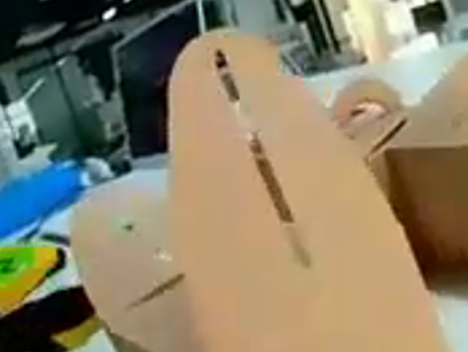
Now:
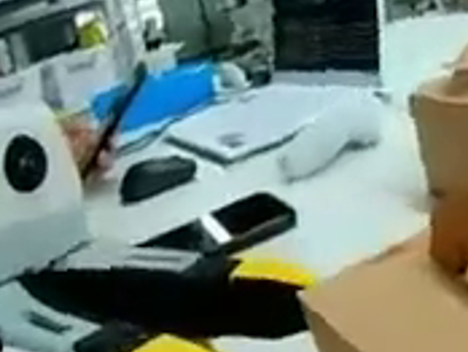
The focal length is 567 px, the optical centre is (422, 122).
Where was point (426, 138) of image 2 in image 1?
hidden
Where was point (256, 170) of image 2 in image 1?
hidden
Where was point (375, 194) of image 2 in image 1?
hidden
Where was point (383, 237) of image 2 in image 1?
hidden
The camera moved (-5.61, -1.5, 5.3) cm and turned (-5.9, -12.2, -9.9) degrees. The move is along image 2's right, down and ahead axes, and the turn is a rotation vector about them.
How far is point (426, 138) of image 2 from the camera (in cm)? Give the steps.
Same point in image 1: hidden, so can't triangulate
Depth ≈ 43.0 cm
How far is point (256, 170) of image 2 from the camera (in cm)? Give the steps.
Same point in image 1: hidden, so can't triangulate
Depth ≈ 60.2 cm
